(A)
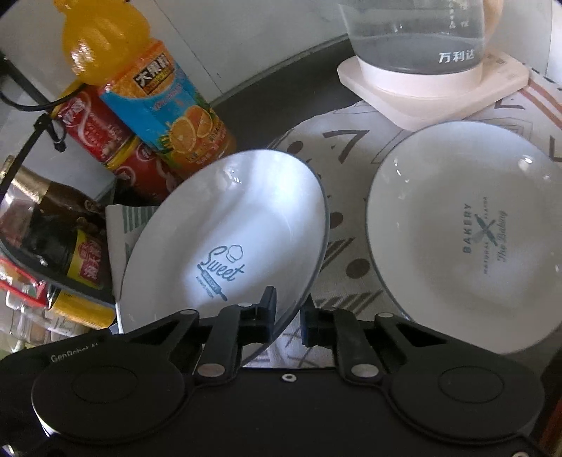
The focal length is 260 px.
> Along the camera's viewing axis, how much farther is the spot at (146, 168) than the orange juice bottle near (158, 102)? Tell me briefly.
69 mm, approximately.
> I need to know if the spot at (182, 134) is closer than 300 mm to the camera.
Yes.
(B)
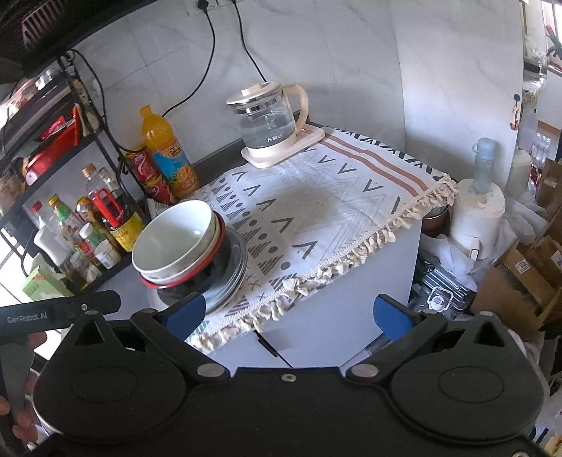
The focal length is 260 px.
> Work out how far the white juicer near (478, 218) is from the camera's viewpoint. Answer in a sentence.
The camera is 698 mm from the white juicer near (478, 218).
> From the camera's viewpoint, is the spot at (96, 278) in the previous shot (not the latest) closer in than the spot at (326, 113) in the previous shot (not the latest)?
Yes.
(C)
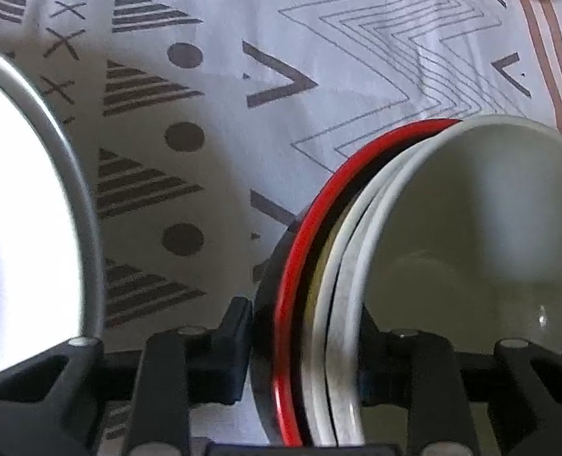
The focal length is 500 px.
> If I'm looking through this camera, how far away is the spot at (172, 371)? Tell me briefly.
Close to 86 mm.
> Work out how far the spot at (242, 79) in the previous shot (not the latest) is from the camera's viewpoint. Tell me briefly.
Looks like 675 mm.
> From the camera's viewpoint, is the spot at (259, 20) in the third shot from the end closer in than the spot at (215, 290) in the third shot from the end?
No.
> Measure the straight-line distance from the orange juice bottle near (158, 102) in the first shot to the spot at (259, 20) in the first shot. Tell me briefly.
approx 161 mm
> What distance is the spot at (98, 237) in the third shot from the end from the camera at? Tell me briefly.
About 229 mm from the camera.
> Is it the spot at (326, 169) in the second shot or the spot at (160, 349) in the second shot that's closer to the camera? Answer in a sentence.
That's the spot at (160, 349) in the second shot.
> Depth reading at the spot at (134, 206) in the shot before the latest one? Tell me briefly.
506 mm from the camera.
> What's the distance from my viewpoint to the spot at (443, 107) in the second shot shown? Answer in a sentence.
Its depth is about 868 mm.
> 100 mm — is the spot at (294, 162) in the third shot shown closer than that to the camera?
No.
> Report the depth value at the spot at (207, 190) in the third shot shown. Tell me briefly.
Depth: 220 mm.
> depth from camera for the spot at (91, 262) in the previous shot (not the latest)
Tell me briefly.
Looks like 542 mm.
